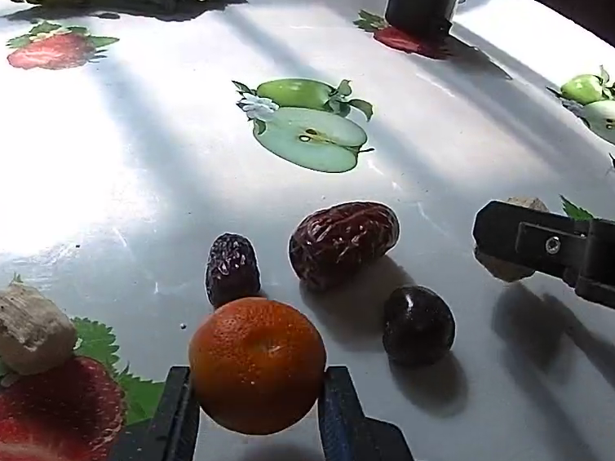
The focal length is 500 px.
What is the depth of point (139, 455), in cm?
8.3
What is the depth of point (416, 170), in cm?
23.5
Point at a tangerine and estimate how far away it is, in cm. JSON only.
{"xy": [258, 353], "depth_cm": 11.1}
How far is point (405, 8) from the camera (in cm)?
36.3
